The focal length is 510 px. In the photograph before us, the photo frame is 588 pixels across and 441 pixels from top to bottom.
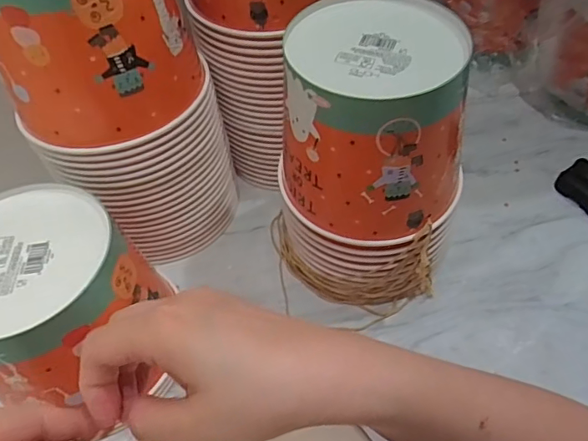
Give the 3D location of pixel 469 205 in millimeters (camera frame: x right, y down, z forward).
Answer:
(187, -16, 532)

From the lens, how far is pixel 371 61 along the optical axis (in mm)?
354

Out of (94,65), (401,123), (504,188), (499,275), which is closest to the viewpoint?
(401,123)

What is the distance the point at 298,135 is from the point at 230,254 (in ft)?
0.651

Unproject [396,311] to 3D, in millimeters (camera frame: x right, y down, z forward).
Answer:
(97, 85, 477)

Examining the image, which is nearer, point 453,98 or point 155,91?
point 453,98

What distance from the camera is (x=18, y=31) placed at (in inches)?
13.60

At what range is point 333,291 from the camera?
0.483 meters

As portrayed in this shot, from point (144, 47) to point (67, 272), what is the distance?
0.555ft

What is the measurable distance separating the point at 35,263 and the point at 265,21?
0.256 m

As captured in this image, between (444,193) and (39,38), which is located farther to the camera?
(444,193)

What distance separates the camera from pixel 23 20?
33.9 centimetres

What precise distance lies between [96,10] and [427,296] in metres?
0.358

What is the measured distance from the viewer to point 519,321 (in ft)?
1.495

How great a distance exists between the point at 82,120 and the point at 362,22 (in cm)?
22.3

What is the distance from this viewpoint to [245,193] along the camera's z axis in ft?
1.924

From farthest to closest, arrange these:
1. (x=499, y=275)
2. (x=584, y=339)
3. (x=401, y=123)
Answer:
(x=499, y=275)
(x=584, y=339)
(x=401, y=123)

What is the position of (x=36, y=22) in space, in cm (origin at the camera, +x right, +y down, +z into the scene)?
(-16.6, -12.8, 34.0)

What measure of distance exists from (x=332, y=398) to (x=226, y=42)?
1.089 feet

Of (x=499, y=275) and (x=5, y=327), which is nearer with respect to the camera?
(x=5, y=327)

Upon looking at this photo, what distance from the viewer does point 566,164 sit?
55.8cm

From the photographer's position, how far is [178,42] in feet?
1.328

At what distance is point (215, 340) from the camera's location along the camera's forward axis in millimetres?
239
